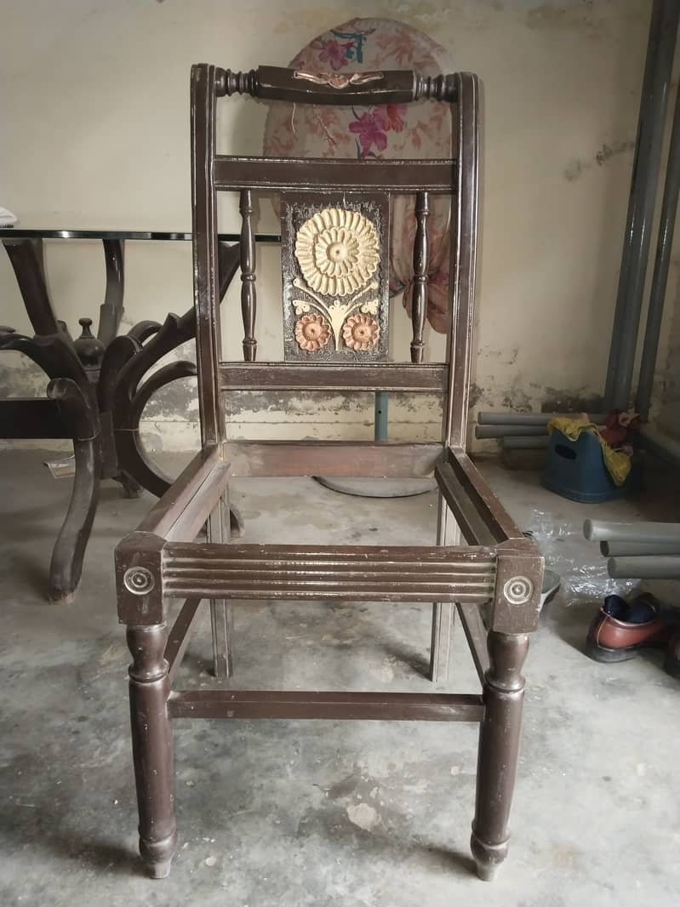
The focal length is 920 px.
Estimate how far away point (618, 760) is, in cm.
135.1
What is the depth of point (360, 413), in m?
2.497
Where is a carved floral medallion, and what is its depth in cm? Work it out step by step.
Pixel: (334, 278)
Edge pixels: (333, 198), (336, 360)
Apparent size = sqrt((336 - 333)^2 + (360 - 198)^2) = 162 px
Physical size: about 23.7 cm
Depth = focal length * physical size / apparent size = 920 * 23.7 / 162 = 134.6 cm
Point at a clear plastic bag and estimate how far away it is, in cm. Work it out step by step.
Pixel: (574, 561)
Edge pixels: (531, 511), (625, 598)
Apparent size = sqrt((625 - 531)^2 + (598 - 511)^2) = 128 px
Physical size: about 25.6 cm
Depth = focal length * physical size / apparent size = 920 * 25.6 / 128 = 184.0 cm
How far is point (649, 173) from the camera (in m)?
2.214
